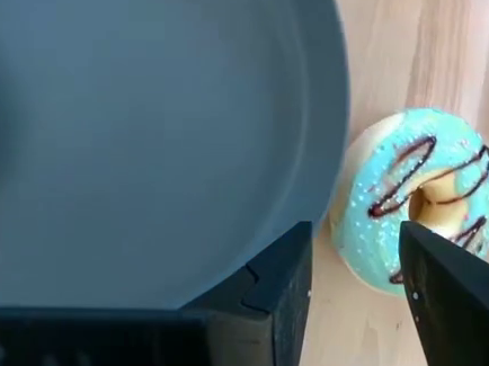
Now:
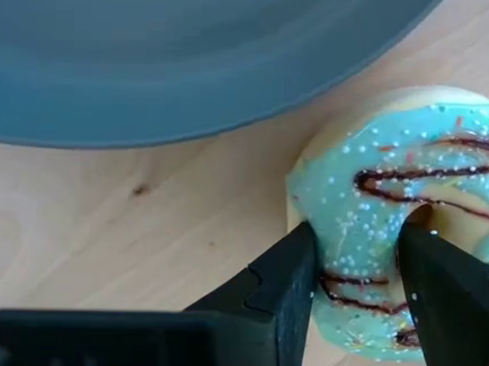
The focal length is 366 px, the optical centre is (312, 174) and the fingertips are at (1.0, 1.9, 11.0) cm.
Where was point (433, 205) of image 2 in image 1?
[417, 190]
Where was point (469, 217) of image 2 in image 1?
[439, 180]
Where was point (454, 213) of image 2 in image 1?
[430, 183]
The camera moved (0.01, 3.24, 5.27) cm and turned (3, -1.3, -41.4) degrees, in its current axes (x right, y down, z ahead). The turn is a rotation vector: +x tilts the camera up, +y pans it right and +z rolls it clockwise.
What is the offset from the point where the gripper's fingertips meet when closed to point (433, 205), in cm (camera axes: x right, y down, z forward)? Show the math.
Same point in image 1: (417, 190)
Lens distortion: small
Without the rotation = (417, 190) rotated by (-3, 1.3, 41.4) degrees = (382, 277)
Parallax in y = 277 - 205 = 72 px
Pixels from centre = 277 - 174 = 103 px
Depth = (focal length * move down - pixels from centre * move ahead) / parallax = (366 * 3.24 - 103 * 5.27) / 72 = (1185.84 - 542.81) / 72 = 643.03 / 72 = 8.9 cm
Right of the camera = (x - centre x) * depth / focal length = (433 - 312) * 8.9 / 366 = 2.9 cm
Down from the camera = (y - centre y) * depth / focal length = (205 - 174) * 8.9 / 366 = 0.8 cm
Offset = (right, down, depth) - fingertips = (2.9, 0.8, 8.9) - (1.0, 1.9, 11.0) = (1.9, -1.1, -2.1) cm
If I closed now, would that point be between the fingertips? maybe
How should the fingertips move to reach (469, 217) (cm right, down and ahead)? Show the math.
Same point in image 1: (439, 180)
Lens distortion: small
Without the rotation = (439, 180) rotated by (-3, 1.3, 41.4) degrees = (406, 284)
Parallax in y = 284 - 217 = 67 px
Pixels from centre = 284 - 174 = 110 px
Depth = (focal length * move down - pixels from centre * move ahead) / parallax = (366 * 3.24 - 110 * 5.27) / 67 = (1185.84 - 579.7) / 67 = 606.14 / 67 = 9.0 cm
Right of the camera = (x - centre x) * depth / focal length = (469 - 312) * 9.0 / 366 = 3.9 cm
Down from the camera = (y - centre y) * depth / focal length = (217 - 174) * 9.0 / 366 = 1.1 cm
Offset = (right, down, depth) - fingertips = (3.9, 1.1, 9.0) - (1.0, 1.9, 11.0) = (2.9, -0.8, -2.0) cm
If I closed now, would that point be between the fingertips? maybe
